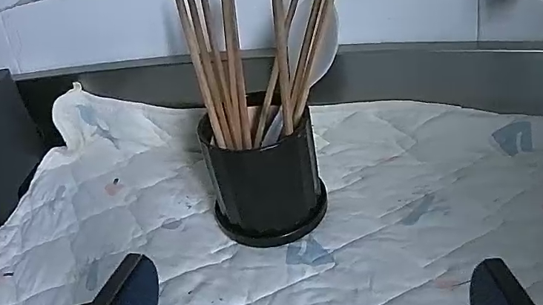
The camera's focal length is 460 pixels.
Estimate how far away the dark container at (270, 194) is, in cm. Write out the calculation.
True span: about 9.6 cm
Edges: (213, 186), (317, 164)
Span in pixels = sqrt((317 - 213)^2 + (186 - 164)^2) = 106 px
Distance from the camera = focal length * true span / span in pixels = 460 * 9.6 / 106 = 41.7 cm
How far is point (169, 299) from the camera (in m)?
0.374
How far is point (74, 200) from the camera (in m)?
0.504
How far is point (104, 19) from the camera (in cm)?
54.3
